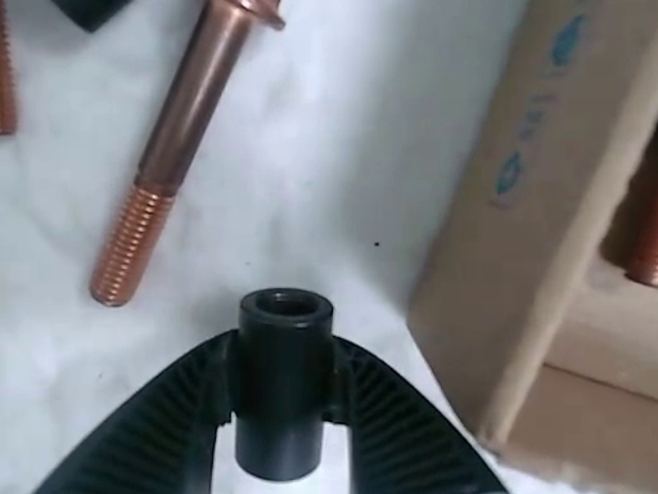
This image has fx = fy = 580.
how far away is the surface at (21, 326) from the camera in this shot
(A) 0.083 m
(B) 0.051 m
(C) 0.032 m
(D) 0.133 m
(D) 0.133 m
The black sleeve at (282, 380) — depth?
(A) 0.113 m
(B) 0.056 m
(A) 0.113 m
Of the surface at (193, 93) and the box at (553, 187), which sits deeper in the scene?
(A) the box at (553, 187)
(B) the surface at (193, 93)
(B) the surface at (193, 93)
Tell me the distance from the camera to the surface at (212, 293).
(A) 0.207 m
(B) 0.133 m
(B) 0.133 m
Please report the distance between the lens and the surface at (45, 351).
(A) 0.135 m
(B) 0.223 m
(A) 0.135 m
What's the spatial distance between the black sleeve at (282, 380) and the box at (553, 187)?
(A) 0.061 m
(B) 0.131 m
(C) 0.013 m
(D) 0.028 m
(A) 0.061 m
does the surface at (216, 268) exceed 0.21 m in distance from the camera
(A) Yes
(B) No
(B) No
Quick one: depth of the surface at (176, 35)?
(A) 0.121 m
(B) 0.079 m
(A) 0.121 m
